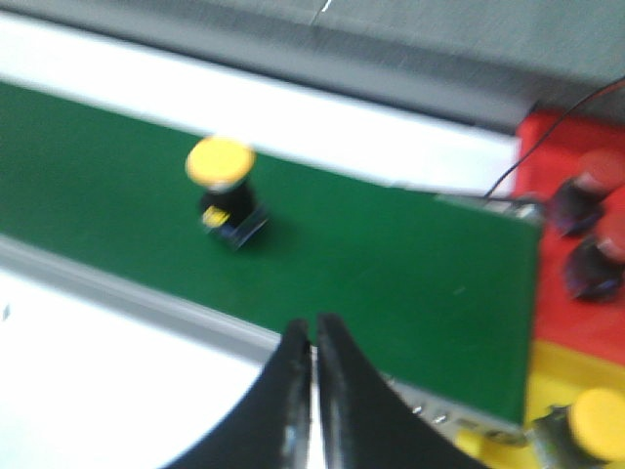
**Relative to the hand, does the yellow button at [218, 161] fall on the left or right?
A: right
B: left**
B: left

**In the approach direction, what's the distance between the fingertips and the yellow button at [218, 161]?
A: 43.2 centimetres
B: 17.7 centimetres
C: 27.6 centimetres**
B: 17.7 centimetres

